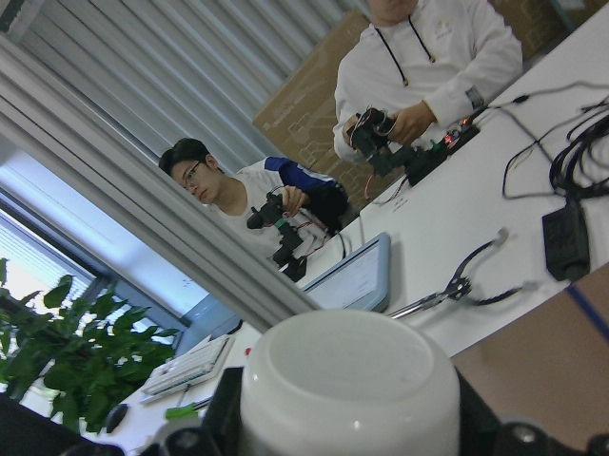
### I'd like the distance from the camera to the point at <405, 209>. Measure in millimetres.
1029 millimetres

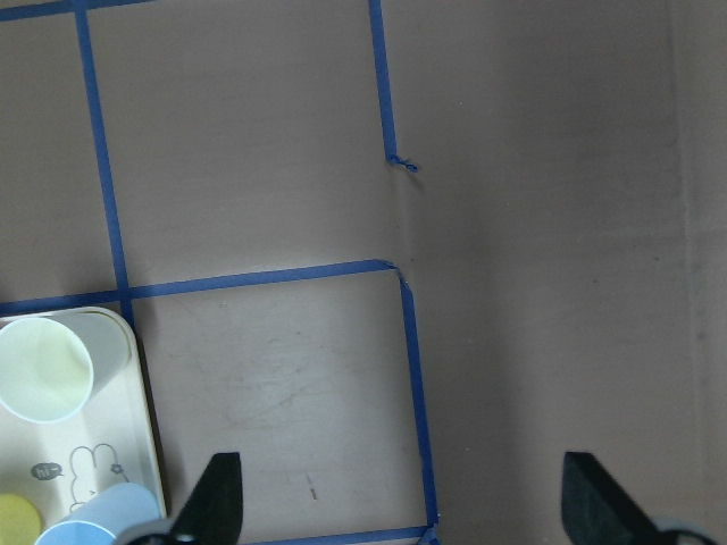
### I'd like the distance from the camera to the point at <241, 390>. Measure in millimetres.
457 millimetres

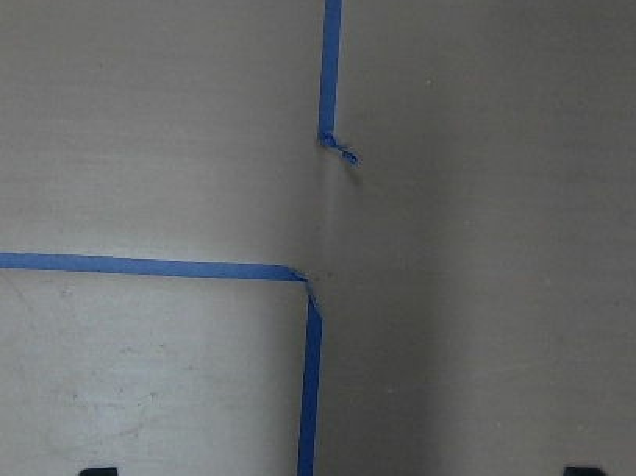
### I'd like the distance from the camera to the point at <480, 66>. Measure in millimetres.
451 millimetres

